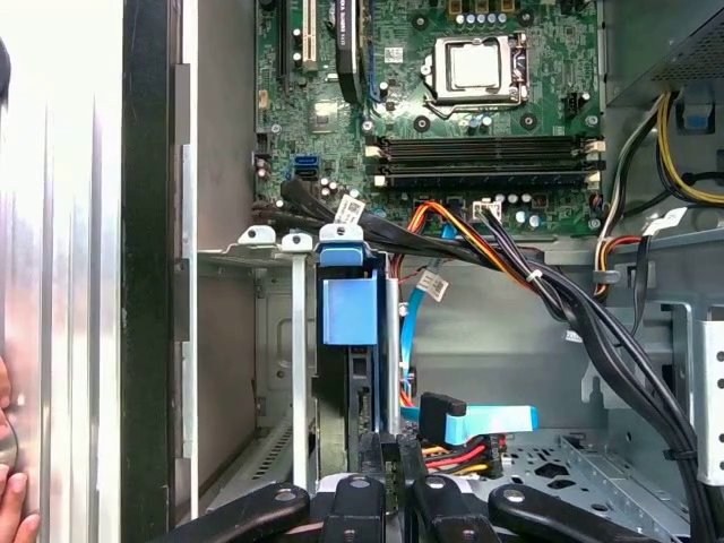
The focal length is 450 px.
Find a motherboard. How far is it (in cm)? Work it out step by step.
Position in the image: (396, 104)
Edge pixels: (257, 119), (601, 119)
Apparent span = 601 - 257 = 344 px
Actual span ≈ 24.5 cm
Distance = focal length × actual span / apparent span = 450 × 24.5 / 344 = 32.0 cm
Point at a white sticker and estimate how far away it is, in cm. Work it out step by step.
Position in the image: (431, 283)
Edge pixels: (421, 276), (444, 293)
Apparent span = √((444 - 421)² + (293 - 276)²) = 29 px
Actual span ≈ 1.8 cm
Distance = focal length × actual span / apparent span = 450 × 1.8 / 29 = 27.9 cm
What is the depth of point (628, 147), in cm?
30.5
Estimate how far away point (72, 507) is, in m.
0.34
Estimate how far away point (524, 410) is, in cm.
17.2
